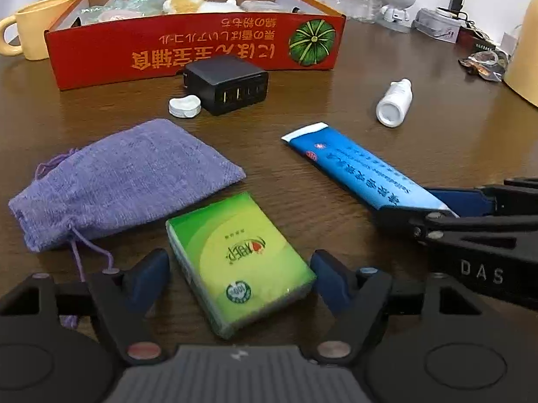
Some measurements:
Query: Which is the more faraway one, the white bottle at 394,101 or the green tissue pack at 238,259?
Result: the white bottle
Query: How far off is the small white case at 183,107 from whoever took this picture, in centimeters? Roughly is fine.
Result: 27 cm
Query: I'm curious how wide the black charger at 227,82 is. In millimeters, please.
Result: 78 mm
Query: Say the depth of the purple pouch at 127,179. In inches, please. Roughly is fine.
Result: 7 in
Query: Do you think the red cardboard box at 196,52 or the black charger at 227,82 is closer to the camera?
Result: the black charger
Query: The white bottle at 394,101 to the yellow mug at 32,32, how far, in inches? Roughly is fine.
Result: 18 in
